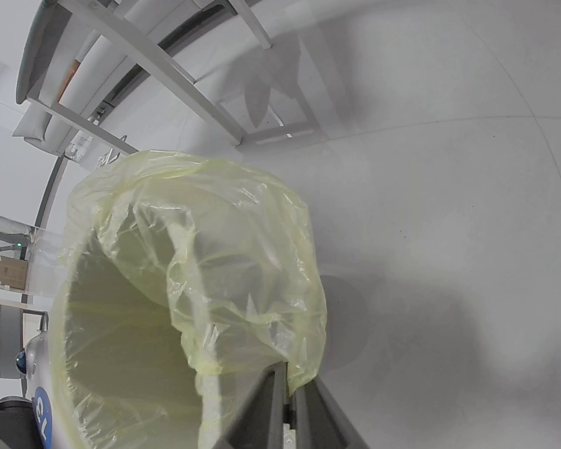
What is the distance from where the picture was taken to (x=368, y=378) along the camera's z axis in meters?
0.229

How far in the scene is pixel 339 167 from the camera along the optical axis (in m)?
0.347

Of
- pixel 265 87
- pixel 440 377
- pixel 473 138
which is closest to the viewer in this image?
pixel 440 377

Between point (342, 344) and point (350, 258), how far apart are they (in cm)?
11.3

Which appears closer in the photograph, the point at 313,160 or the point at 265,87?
the point at 313,160

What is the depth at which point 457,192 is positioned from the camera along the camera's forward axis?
0.820 feet

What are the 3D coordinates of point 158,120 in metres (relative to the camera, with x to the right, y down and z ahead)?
(-0.474, -0.414, 0.793)

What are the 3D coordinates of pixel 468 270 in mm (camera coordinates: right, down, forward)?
(224, 50, 216)

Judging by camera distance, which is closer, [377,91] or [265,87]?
[377,91]

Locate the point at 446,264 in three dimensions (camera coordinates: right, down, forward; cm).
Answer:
(20.1, 4.4, 23.2)

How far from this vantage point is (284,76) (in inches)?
19.63

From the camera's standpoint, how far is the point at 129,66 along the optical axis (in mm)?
1086

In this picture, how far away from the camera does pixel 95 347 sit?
148 millimetres

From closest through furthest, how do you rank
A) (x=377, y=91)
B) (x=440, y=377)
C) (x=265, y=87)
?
(x=440, y=377) < (x=377, y=91) < (x=265, y=87)

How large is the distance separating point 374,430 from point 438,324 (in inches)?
6.14

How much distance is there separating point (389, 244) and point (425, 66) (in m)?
0.350

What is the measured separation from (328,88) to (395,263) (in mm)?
360

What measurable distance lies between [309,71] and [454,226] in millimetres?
441

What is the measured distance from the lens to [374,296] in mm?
262

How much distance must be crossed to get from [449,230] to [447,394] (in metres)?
0.200

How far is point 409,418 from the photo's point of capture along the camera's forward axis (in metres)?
0.187

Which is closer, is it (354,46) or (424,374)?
(424,374)

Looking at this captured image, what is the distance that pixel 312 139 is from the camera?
39.1 cm
